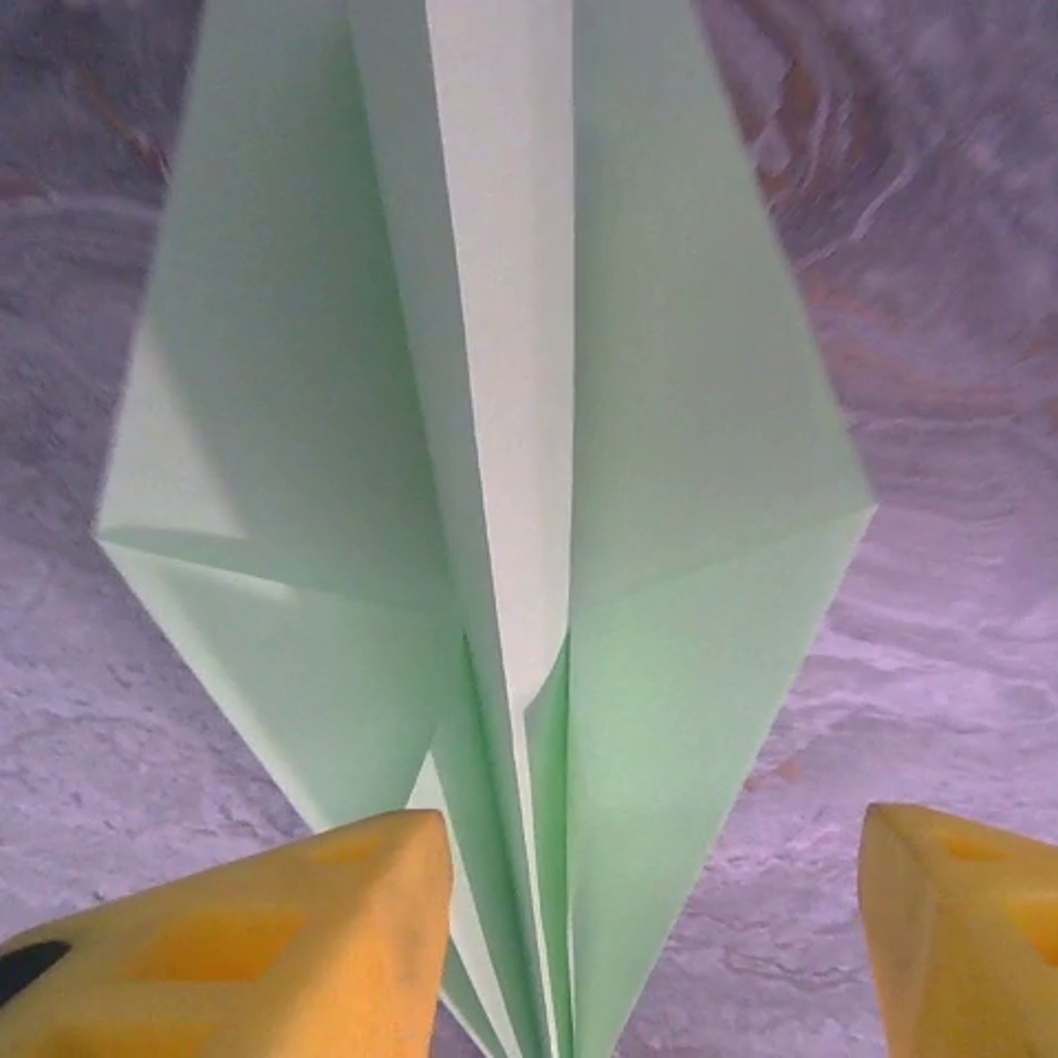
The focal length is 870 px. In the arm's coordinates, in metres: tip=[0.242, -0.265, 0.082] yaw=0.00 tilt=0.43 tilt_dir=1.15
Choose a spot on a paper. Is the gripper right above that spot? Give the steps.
Paper: pixel (488, 497)
Where the gripper would land: (595, 728)
Offset right in the image ~ -0.017 m
Offset up in the image ~ 0.038 m
Image right, in the arm's axes = (cos(yaw), sin(yaw)) = (cos(0.00), sin(0.00)) = (1.000, 0.000)
Image up, in the arm's axes = (-sin(yaw), cos(yaw)) = (0.000, 1.000)
Move = offset right * image right + offset up * image up = -0.017 * (1.000, 0.000) + 0.038 * (0.000, 1.000) = (-0.017, 0.038) m
Goal = tip + move = (0.242, -0.265) + (-0.017, 0.038) = (0.225, -0.227) m
Distance to move = sqrt((-0.017)**2 + 0.038**2) = 0.042 m
Lined up (within 0.02 m)? 0.042 >= 0.02, so no
